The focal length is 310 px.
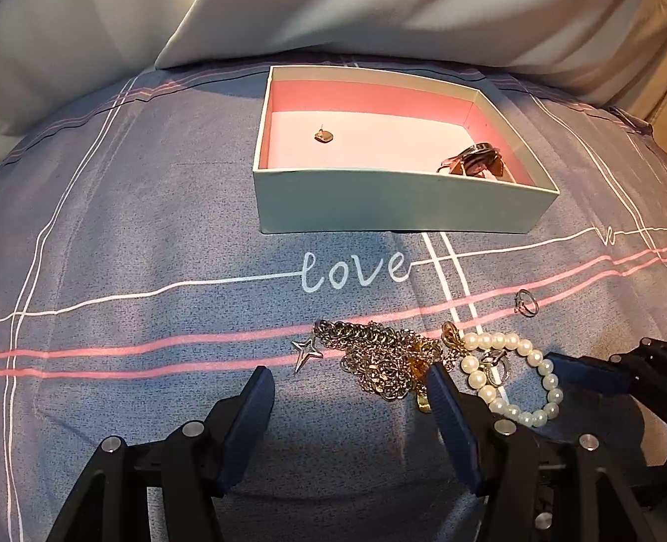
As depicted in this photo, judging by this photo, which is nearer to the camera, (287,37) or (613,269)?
(613,269)

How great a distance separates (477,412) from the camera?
0.079 m

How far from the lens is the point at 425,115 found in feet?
0.865

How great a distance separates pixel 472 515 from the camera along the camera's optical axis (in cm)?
9.3

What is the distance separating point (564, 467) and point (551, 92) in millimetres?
623

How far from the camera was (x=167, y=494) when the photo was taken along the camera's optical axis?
0.156ft

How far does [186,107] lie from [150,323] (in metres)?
0.241

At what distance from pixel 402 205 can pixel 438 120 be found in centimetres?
16.8

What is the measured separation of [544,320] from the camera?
160 mm

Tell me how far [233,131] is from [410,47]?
253mm

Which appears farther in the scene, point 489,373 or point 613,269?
point 613,269

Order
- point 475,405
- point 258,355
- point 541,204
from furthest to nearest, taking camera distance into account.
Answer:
point 541,204, point 258,355, point 475,405

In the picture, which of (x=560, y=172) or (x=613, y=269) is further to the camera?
(x=560, y=172)

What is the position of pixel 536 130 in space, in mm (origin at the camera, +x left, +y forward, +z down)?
(-237, 277, -174)

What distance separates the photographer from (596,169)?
268 millimetres

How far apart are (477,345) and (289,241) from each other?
121 mm

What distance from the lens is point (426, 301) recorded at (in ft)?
0.541

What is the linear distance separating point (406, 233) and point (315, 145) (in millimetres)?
104

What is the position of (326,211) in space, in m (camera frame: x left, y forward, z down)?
(0.004, 0.167, -0.033)

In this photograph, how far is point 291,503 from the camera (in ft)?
0.316

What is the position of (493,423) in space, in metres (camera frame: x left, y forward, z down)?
(-0.046, 0.071, 0.044)

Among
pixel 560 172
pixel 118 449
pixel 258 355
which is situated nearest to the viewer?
pixel 118 449

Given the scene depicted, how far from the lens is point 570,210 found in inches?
8.33
